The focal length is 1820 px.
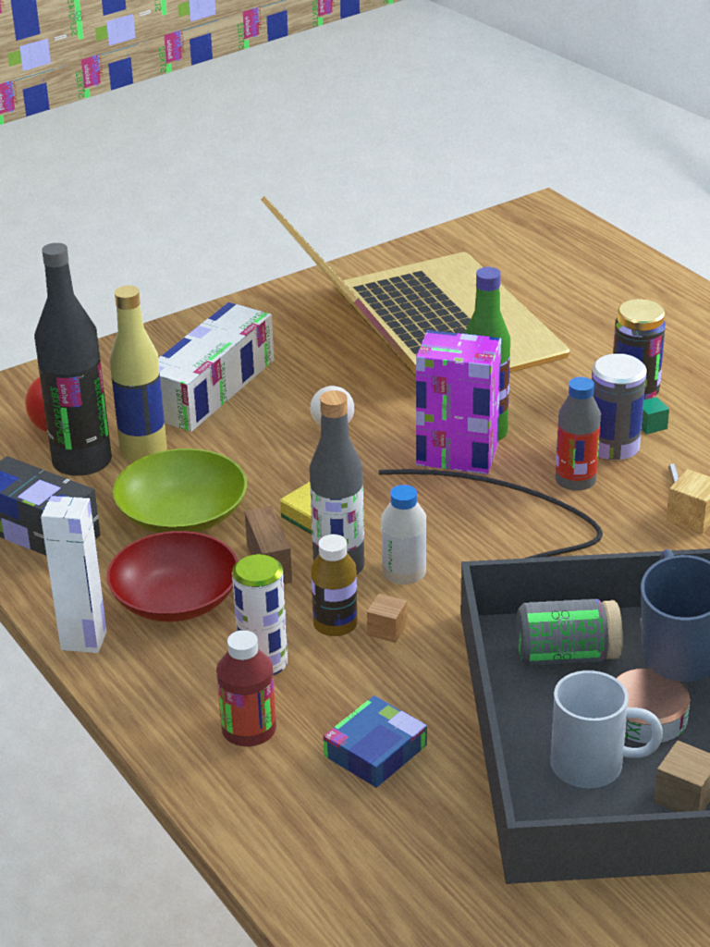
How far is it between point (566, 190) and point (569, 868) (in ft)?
10.267

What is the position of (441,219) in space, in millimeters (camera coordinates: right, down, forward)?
(215, -630, 4510)

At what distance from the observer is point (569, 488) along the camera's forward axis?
223.4cm

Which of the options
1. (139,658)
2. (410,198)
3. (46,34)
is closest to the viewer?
(139,658)

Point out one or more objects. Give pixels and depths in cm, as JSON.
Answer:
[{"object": "cube", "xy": [690, 501], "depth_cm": 214.2}, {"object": "bottle", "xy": [403, 537], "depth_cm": 205.1}]

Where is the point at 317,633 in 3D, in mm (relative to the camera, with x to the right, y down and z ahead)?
(-42, 178, 2023)

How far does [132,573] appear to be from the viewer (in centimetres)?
209.1

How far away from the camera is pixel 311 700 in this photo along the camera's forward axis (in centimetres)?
193.2

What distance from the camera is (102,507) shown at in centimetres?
222.5

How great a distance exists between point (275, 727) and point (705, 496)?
60.2 cm

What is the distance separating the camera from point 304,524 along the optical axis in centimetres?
217.0

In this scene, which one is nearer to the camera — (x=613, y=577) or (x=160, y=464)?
(x=613, y=577)

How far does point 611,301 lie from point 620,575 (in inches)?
27.53

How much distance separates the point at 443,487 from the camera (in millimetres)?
2244

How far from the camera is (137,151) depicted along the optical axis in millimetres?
4868

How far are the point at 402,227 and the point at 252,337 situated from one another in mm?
2115

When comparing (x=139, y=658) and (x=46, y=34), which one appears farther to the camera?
(x=46, y=34)

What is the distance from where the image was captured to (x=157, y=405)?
2269 millimetres
